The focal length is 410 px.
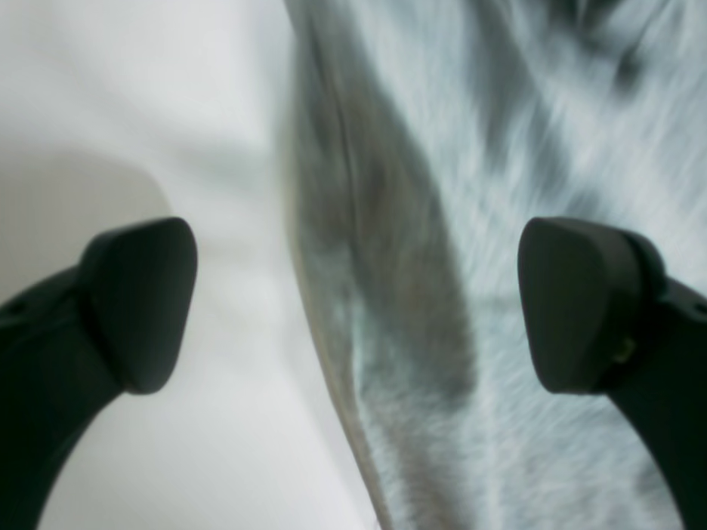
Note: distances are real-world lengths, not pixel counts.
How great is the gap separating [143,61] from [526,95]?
0.155 metres

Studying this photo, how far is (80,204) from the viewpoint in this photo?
140 millimetres

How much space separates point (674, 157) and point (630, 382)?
6.95 inches

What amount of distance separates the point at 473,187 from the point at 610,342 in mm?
110

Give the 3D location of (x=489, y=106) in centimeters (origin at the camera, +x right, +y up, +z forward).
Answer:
(5.8, 6.8, 17.5)

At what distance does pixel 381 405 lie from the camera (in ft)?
0.492

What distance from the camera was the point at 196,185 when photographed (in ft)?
0.489

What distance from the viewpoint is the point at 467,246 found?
0.164 metres

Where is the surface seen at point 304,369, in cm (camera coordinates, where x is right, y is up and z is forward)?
(-1.8, -3.8, 14.7)

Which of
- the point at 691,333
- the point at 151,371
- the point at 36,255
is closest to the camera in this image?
the point at 691,333

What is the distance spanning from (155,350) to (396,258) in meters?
0.094

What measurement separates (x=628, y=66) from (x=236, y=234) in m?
0.198

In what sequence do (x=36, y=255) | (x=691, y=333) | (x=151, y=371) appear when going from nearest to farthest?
(x=691, y=333)
(x=151, y=371)
(x=36, y=255)

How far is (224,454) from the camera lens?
137 mm

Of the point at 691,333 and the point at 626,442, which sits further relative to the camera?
the point at 626,442

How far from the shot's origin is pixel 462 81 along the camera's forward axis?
0.174 meters

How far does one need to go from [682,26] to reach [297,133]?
0.668 feet

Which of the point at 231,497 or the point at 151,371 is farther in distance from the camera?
the point at 231,497

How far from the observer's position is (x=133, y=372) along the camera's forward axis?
80 millimetres

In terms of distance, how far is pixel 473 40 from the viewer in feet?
0.579

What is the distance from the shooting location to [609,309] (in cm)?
6.6

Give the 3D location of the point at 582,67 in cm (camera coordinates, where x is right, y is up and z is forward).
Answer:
(10.6, 9.1, 18.6)

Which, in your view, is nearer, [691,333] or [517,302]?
[691,333]
